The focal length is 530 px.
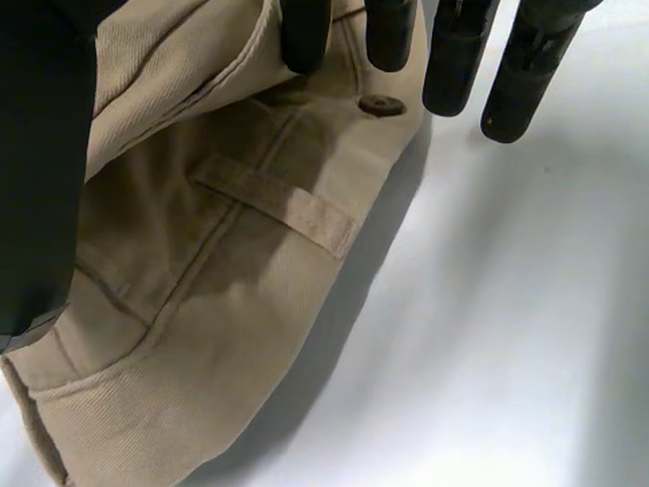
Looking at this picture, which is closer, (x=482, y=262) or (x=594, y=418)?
(x=594, y=418)

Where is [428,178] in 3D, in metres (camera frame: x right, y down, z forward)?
(0.037, -0.023, 0.193)

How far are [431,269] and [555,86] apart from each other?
0.090 meters

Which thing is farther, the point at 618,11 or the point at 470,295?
the point at 618,11

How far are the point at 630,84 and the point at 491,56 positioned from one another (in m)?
0.057

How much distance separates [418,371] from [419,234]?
4.9 cm

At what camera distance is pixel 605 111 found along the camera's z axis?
0.184m

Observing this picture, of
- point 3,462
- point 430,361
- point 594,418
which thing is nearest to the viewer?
point 594,418

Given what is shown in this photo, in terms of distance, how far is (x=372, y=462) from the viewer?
0.139 meters

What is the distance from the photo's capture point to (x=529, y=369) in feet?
0.451

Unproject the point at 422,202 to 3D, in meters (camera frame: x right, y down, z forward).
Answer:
(0.034, -0.014, 0.188)

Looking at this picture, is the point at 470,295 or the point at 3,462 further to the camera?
the point at 3,462

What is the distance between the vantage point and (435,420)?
13.9cm

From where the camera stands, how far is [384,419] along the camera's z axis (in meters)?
0.145

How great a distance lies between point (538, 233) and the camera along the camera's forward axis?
0.536ft

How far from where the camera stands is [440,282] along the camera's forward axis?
165 mm

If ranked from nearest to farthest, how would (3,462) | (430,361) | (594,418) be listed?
(594,418), (430,361), (3,462)

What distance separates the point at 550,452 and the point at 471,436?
0.018m

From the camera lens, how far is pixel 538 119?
0.194 metres

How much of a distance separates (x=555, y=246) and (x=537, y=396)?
0.155 ft

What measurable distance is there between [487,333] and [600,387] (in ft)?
0.099

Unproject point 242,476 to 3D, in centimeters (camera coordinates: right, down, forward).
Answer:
(-2.4, 6.9, 15.1)

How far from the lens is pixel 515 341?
0.144 metres
